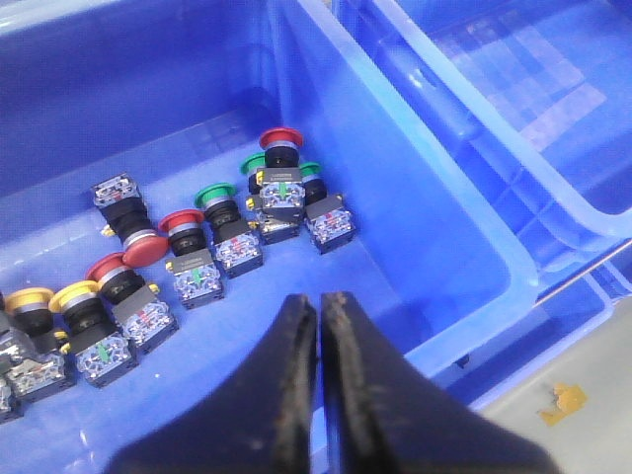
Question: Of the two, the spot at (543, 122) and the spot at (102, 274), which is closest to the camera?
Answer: spot at (102, 274)

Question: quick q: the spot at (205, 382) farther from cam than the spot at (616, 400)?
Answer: No.

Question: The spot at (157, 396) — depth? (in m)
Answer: 0.370

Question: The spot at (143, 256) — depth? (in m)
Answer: 0.399

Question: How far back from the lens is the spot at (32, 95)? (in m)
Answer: 0.360

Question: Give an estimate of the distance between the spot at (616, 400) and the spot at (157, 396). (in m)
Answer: 1.185

